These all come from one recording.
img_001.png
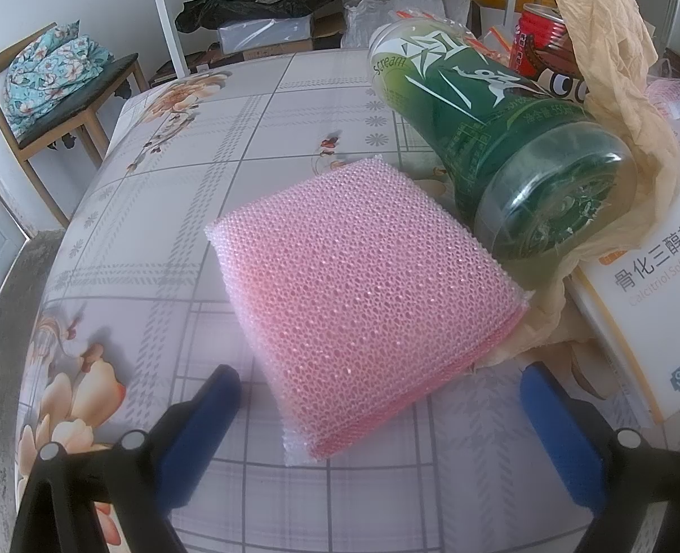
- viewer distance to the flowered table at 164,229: 7.4 in
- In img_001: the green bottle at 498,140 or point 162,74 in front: the green bottle at 498,140
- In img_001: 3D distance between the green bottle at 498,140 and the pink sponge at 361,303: 2.9 in
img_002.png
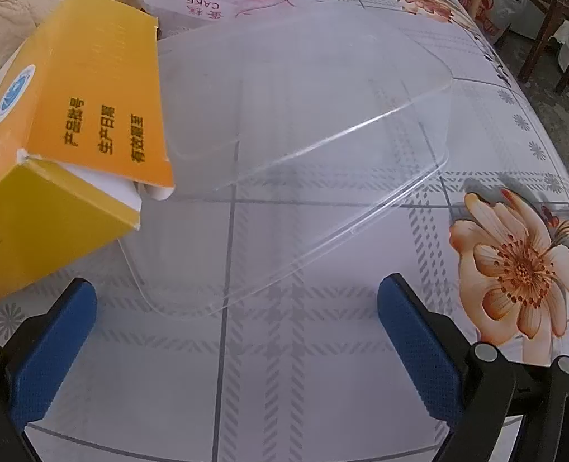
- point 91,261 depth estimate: 5.3 in
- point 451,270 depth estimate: 5.9 in
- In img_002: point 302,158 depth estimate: 6.7 in
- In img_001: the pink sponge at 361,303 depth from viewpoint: 4.4 in
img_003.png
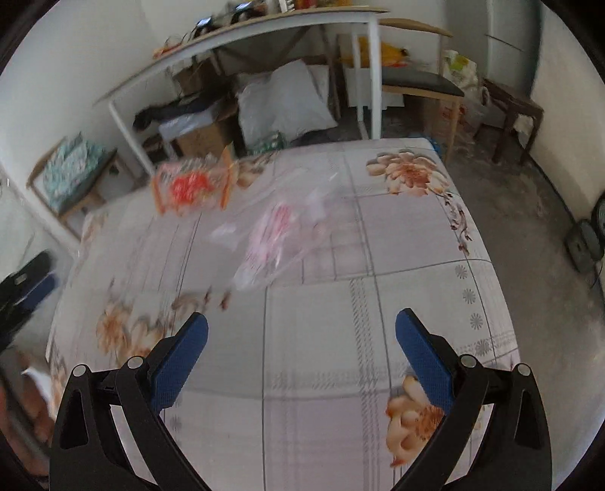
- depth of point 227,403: 6.7 in
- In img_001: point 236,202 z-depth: 7.7 in
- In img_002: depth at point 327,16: 9.7 in
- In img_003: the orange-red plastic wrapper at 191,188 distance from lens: 12.3 in
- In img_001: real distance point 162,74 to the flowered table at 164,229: 67.4 in
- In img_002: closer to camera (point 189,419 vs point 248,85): point 189,419
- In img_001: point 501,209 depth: 4.2 in
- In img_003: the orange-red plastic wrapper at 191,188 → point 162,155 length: 64.8 in
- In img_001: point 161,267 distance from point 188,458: 5.0 in
